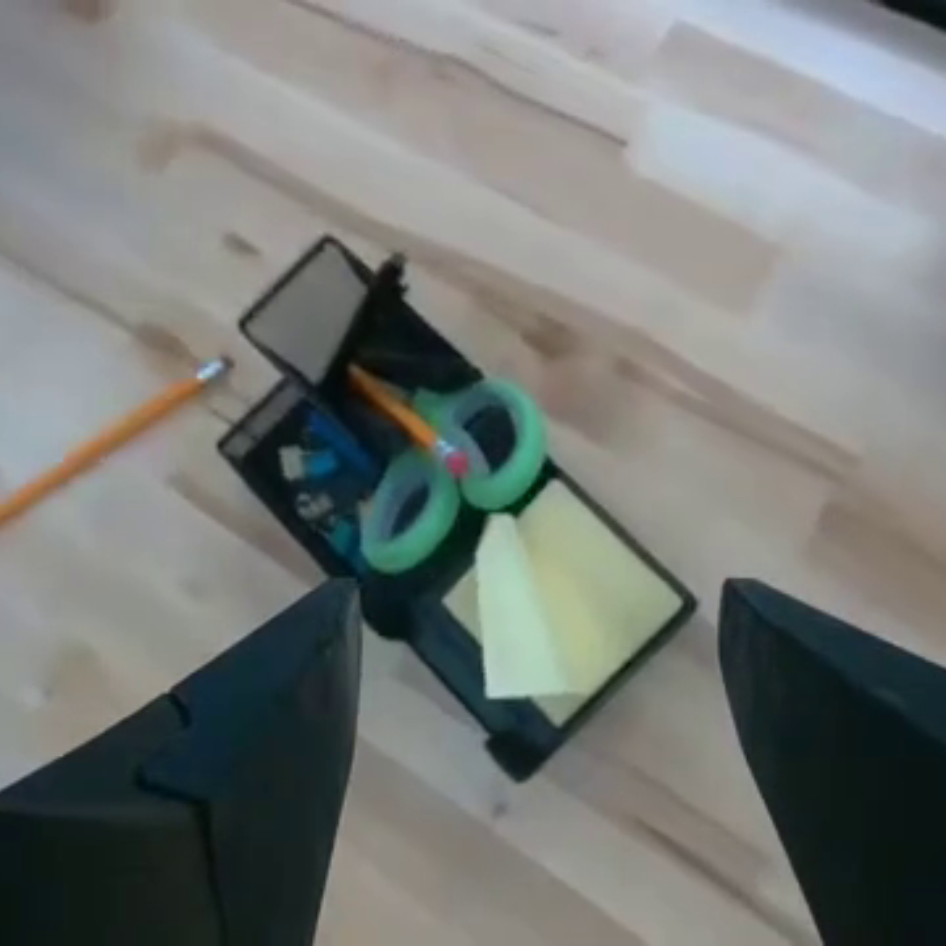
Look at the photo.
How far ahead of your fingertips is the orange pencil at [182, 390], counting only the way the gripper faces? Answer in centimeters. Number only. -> 33.9
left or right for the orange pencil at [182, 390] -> left
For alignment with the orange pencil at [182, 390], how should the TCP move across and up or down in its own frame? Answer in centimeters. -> 16.7 left, then 6.4 down
